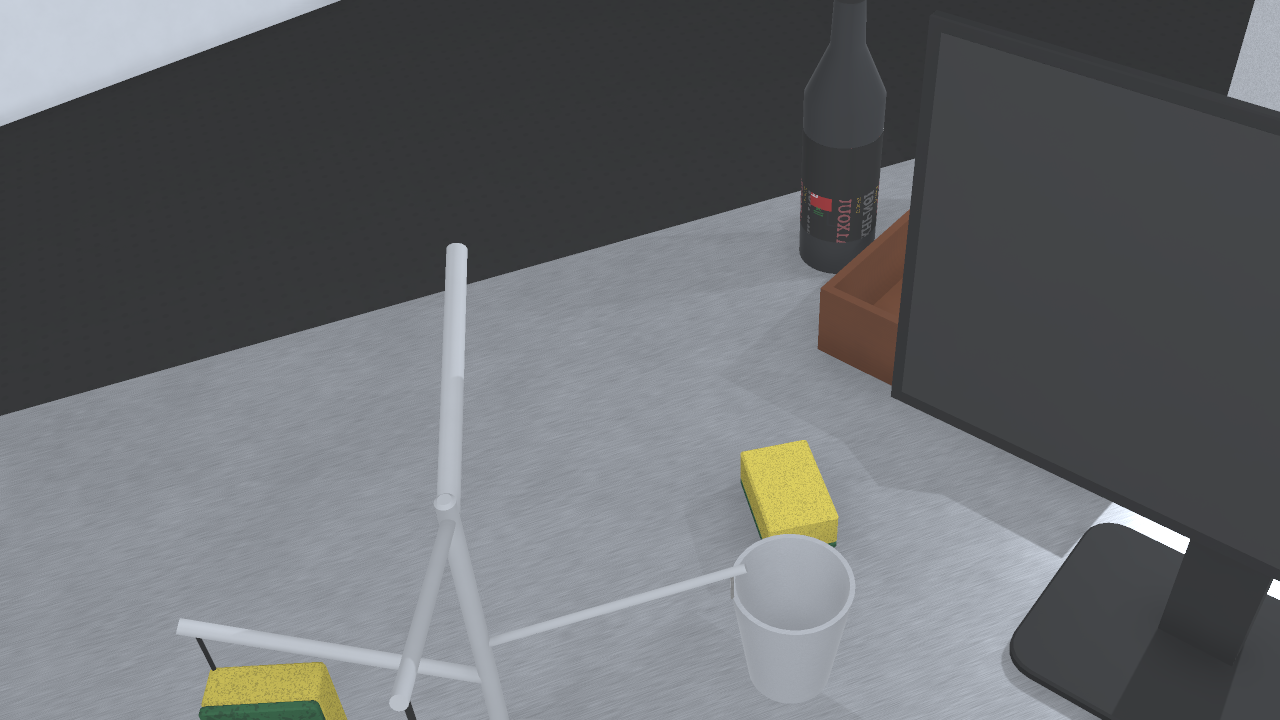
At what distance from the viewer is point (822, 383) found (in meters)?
1.176

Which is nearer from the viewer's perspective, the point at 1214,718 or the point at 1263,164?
the point at 1263,164

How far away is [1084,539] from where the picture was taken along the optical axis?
101.5cm

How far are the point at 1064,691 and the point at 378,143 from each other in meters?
2.389

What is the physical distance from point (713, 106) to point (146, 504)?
6.981 feet

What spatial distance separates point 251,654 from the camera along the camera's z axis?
39.17 inches

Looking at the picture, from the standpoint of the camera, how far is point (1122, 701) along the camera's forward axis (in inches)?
35.76

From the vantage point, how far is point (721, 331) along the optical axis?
4.056 ft

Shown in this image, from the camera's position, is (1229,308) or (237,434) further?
(237,434)

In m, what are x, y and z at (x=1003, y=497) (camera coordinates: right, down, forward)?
(0.303, 0.114, 1.064)

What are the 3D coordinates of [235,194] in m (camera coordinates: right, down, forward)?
(-0.910, -0.372, 2.876)

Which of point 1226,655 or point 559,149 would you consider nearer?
point 1226,655

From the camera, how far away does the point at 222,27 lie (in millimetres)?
3370

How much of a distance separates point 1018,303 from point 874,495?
10.96 inches

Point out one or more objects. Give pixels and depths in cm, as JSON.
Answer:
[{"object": "sponge", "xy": [788, 492], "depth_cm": 103.2}]

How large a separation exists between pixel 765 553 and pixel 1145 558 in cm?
39.8

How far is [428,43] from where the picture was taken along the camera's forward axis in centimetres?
332.9

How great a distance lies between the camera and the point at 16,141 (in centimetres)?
309.8
